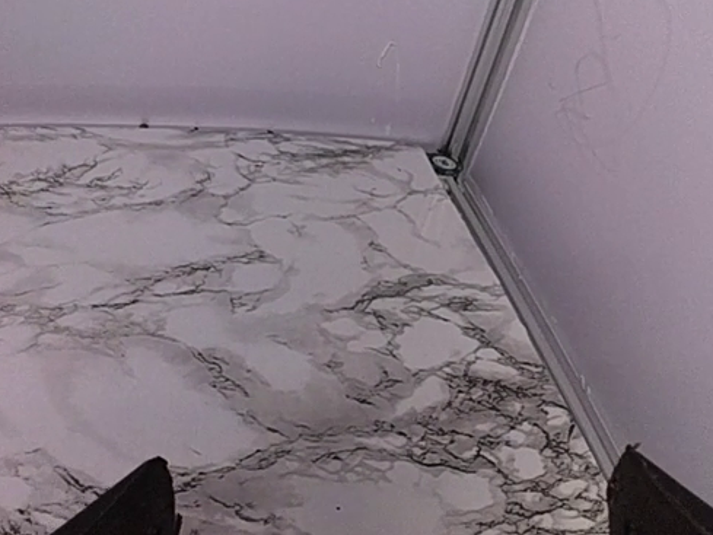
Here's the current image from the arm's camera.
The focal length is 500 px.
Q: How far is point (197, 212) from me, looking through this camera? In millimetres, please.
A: It's roughly 368 millimetres from the lens.
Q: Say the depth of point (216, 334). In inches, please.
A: Its depth is about 11.4 inches.
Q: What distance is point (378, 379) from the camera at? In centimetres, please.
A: Roughly 29.2 centimetres from the viewpoint.
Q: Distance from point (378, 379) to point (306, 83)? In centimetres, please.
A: ~32.5 centimetres
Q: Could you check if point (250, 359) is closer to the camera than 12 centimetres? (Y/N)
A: N.
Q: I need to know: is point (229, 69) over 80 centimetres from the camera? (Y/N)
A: N.
